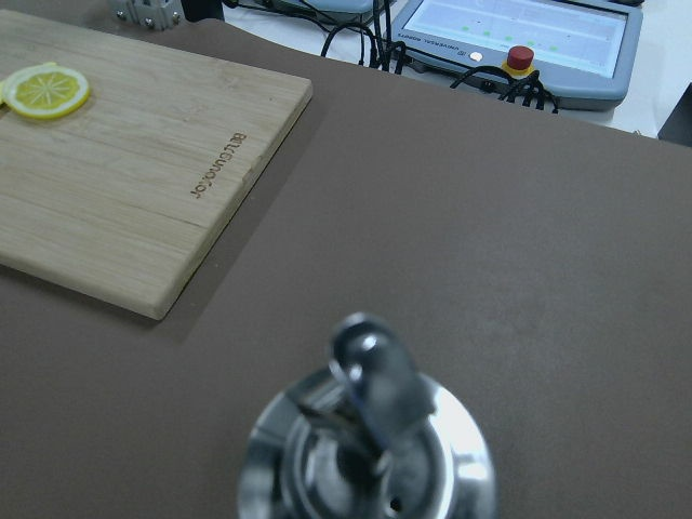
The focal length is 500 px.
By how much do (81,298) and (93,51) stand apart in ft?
0.827

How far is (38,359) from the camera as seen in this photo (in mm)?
285

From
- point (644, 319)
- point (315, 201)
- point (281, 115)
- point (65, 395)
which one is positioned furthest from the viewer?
point (281, 115)

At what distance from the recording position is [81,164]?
355mm

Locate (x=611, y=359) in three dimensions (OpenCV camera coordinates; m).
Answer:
(0.153, 0.059, 0.289)

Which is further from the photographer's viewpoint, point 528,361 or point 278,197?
point 278,197

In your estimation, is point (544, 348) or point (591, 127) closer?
point (544, 348)

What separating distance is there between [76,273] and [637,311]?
0.344 meters

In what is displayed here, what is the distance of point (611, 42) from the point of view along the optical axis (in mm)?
611

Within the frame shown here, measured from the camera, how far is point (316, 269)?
0.324 metres

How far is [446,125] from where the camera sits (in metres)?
0.409

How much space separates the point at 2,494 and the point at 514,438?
0.258m

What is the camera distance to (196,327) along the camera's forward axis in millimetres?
298

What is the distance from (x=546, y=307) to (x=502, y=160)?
131 mm

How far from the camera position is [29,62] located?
0.430 meters

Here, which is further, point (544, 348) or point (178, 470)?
point (544, 348)

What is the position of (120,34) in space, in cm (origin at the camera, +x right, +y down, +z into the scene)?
(-21.6, -21.4, 47.6)

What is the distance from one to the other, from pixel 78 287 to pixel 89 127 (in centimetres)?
14.3

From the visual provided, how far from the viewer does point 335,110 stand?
418 mm

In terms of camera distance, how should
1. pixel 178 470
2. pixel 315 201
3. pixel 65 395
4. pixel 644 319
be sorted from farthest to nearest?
1. pixel 315 201
2. pixel 644 319
3. pixel 65 395
4. pixel 178 470

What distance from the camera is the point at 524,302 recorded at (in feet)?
1.021

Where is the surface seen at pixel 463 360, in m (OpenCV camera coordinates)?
(0.067, 0.059, 0.288)

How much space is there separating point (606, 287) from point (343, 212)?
0.585 feet
